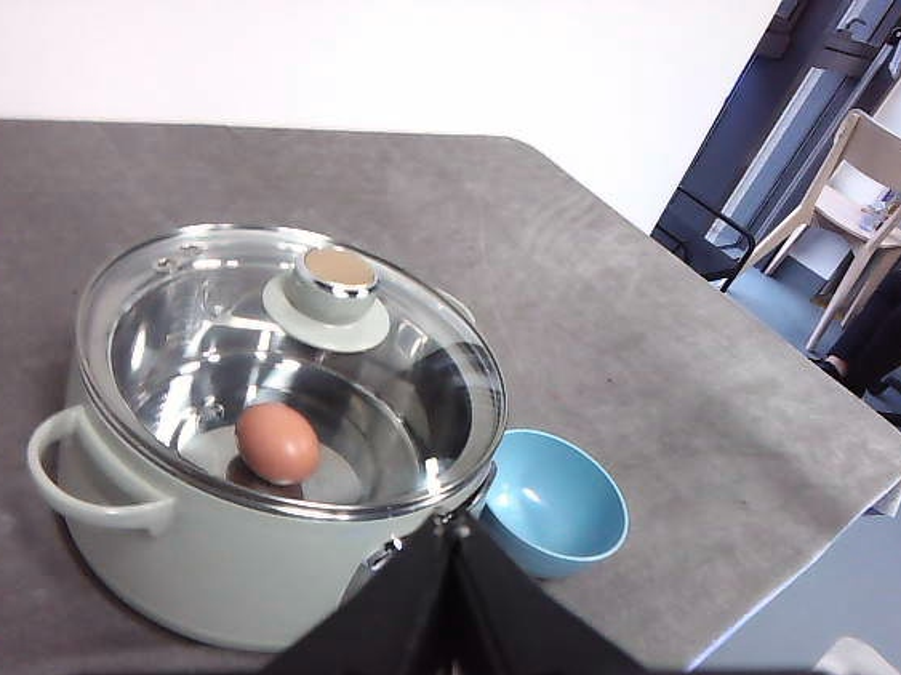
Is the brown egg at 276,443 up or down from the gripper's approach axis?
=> down
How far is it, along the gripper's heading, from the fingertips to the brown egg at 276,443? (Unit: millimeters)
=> 278 millimeters
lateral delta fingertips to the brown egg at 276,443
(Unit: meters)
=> 0.104 meters to the left
